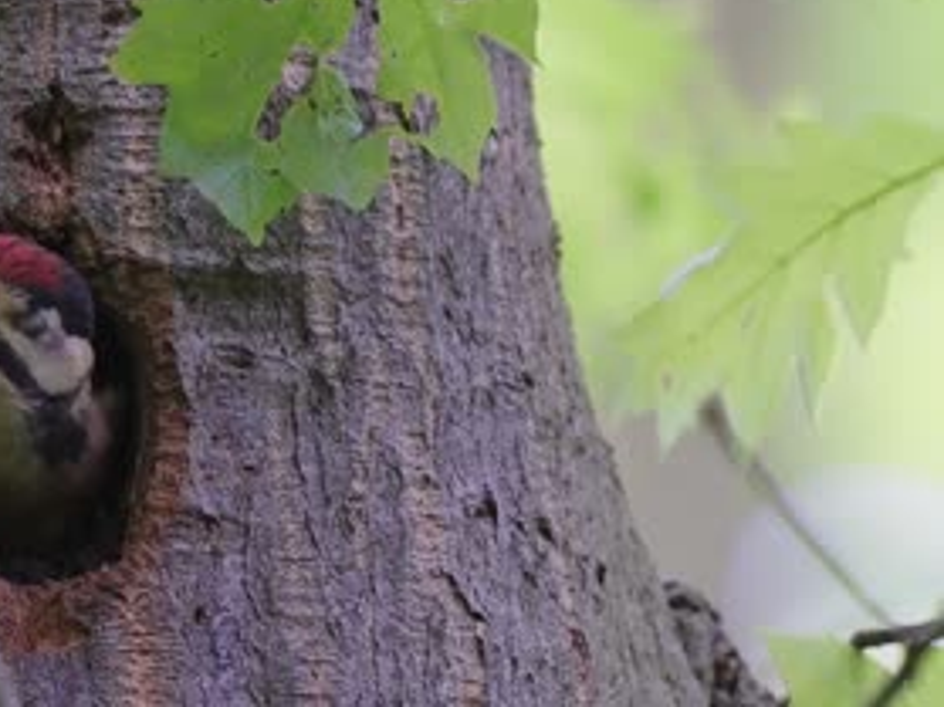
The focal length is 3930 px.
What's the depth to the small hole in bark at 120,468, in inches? Around 29.3 inches
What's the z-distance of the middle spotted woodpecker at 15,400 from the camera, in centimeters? Around 74.6 centimeters
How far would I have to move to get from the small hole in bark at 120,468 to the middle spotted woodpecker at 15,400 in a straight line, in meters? Around 0.024 meters
